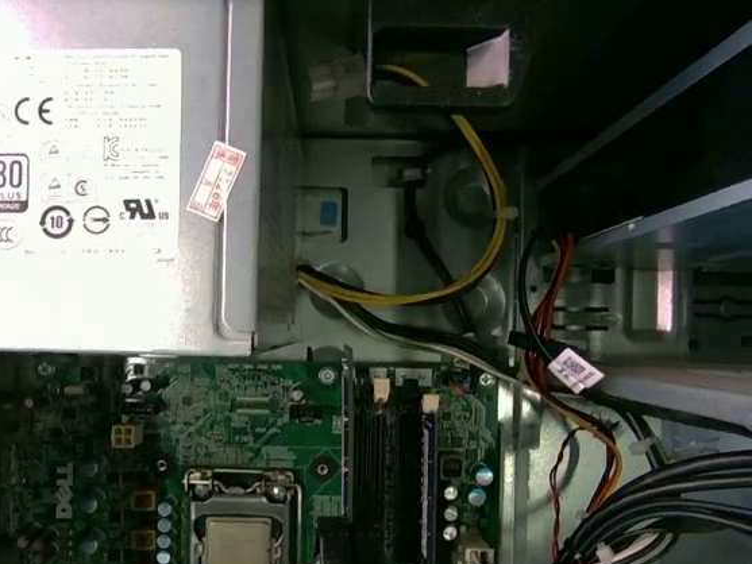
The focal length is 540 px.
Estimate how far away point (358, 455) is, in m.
0.242
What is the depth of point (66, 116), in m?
0.108
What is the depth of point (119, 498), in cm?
24.8
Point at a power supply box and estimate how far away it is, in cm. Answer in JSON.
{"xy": [74, 154], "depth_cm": 10.8}
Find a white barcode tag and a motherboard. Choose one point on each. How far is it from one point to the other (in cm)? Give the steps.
White barcode tag: pixel (570, 367), depth ≈ 16.6 cm
Motherboard: pixel (141, 479), depth ≈ 24.9 cm
Gap in the image plane ≈ 17.1 cm
Depth gap = 24.9 − 16.6 = 8.3 cm
Total distance = √(gap in the image plane² + depth gap²) = √(17.1² + 8.3²) = 19.0 cm
